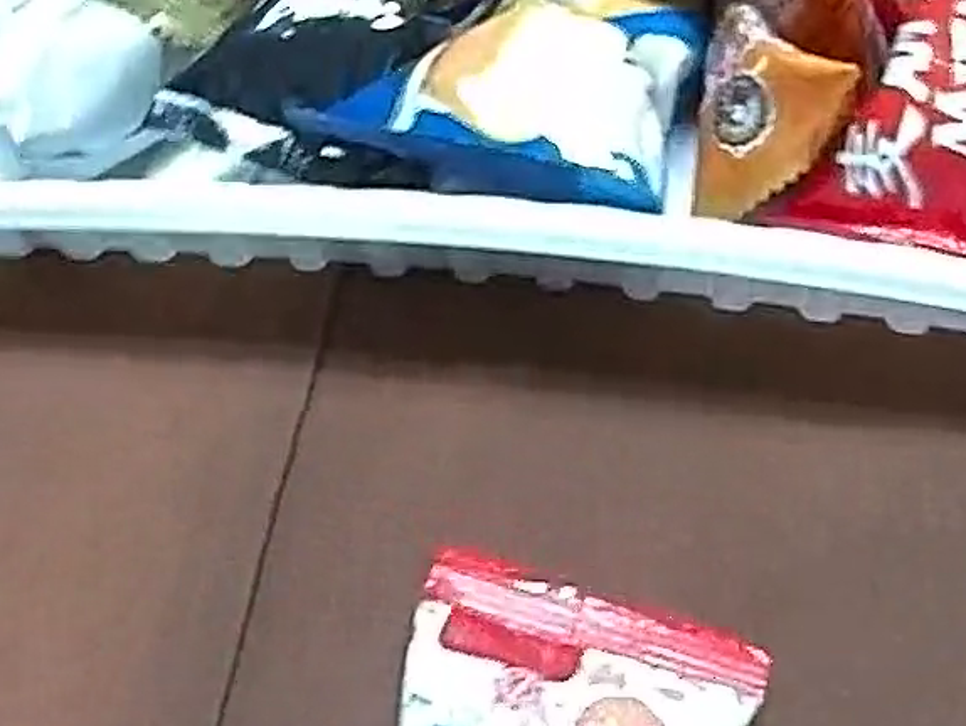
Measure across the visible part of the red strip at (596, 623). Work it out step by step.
True span ≈ 4.6 cm
Edges: (431, 572), (766, 677)
Apparent span = √((766 - 431)² + (677 - 572)²) = 351 px
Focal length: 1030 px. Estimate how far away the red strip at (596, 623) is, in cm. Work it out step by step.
Distance = focal length × true span / apparent span = 1030 × 4.6 / 351 = 13.5 cm
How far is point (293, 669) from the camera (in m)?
0.135
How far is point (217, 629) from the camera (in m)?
0.138
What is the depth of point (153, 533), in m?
0.148
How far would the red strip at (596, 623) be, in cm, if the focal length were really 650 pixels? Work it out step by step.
Distance = focal length × true span / apparent span = 650 × 4.6 / 351 = 8.5 cm
